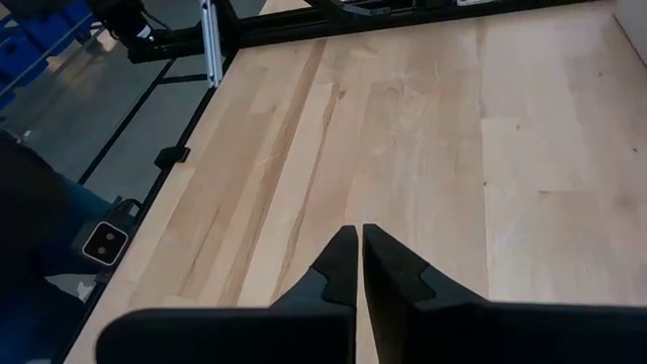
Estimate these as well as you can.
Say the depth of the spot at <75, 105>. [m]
approx. 2.52 m
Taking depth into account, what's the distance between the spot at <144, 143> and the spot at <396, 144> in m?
approx. 2.00 m
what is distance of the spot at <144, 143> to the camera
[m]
approx. 1.99 m
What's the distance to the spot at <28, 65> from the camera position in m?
approx. 2.43 m
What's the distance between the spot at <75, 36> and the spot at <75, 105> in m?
approx. 0.69 m
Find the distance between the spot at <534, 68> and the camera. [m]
approx. 0.40 m
